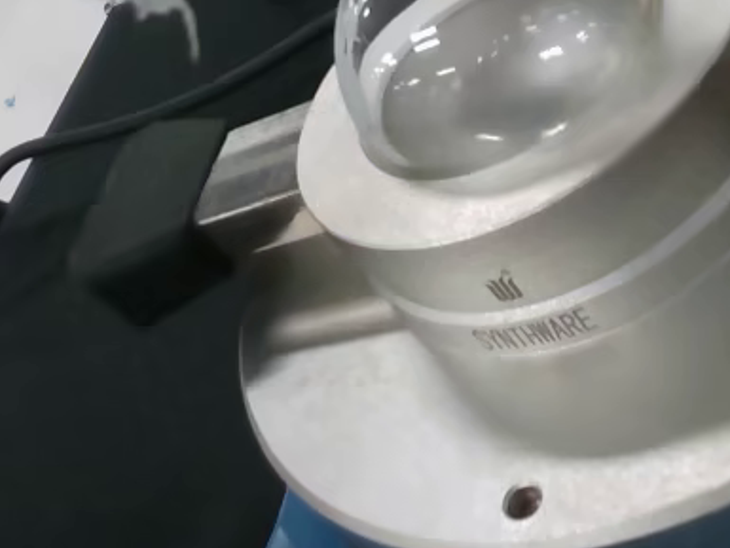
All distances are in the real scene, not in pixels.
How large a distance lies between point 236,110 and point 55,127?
0.484 ft

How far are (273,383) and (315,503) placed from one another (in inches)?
1.22

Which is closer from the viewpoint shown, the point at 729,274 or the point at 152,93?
the point at 729,274

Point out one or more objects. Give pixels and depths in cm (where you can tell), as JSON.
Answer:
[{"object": "clear round-bottom flask", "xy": [492, 21]}, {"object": "blue heater", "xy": [653, 408], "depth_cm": 15.8}]

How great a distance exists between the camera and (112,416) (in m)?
0.41

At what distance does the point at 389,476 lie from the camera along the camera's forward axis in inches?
6.96

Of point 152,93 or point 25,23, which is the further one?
point 25,23

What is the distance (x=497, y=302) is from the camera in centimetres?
17.0

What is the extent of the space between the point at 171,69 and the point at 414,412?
0.41m

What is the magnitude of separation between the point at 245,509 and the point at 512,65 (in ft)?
0.69

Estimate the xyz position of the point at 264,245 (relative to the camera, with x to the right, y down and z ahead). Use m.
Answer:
(-0.019, -0.005, 0.215)

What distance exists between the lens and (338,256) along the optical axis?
20.9cm

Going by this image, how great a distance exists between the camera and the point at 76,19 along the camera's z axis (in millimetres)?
3067

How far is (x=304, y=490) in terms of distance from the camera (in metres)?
0.19

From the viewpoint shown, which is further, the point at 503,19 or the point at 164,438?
the point at 164,438

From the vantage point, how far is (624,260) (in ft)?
0.53

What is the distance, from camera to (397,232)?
168 mm

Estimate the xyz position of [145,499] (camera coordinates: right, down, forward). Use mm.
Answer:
(-70, 72, 366)
